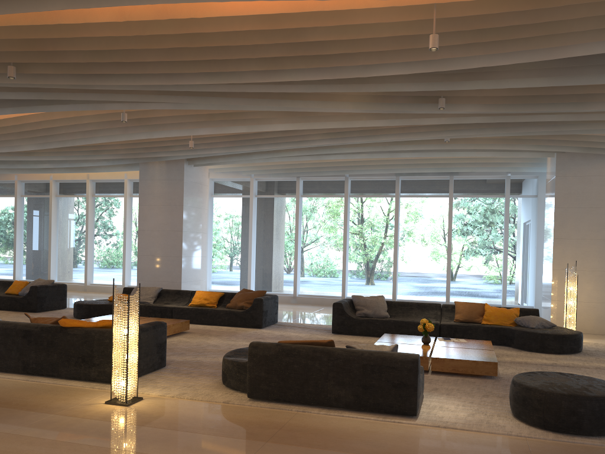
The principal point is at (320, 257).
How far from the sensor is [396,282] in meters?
13.9

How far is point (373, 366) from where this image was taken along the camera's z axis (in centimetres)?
483

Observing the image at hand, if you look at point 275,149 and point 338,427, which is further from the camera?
point 275,149

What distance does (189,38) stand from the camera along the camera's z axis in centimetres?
586

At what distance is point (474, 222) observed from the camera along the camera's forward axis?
532 inches

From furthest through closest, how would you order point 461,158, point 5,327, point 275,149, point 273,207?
point 273,207, point 461,158, point 275,149, point 5,327

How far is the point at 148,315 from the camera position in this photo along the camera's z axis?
10389 mm

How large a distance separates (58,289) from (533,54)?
34.6 ft

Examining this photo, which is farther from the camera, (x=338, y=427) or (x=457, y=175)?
(x=457, y=175)

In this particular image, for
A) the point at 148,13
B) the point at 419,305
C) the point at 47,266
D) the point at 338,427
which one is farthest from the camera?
the point at 47,266

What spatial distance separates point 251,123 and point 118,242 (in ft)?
30.3

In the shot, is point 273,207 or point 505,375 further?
point 273,207

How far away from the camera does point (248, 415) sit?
15.6 ft

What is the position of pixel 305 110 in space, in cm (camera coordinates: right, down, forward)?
(-21, -211, 753)

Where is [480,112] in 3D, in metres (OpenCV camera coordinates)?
(2.24, -2.03, 7.36)

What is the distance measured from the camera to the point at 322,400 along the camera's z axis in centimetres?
496

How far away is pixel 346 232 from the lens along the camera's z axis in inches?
558

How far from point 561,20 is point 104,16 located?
185 inches

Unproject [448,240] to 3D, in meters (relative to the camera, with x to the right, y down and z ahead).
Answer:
(3.29, -0.42, 13.47)

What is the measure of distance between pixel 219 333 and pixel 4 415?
4704 millimetres

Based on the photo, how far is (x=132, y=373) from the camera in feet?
16.5

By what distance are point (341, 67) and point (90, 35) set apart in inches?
112

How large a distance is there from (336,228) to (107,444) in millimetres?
10928
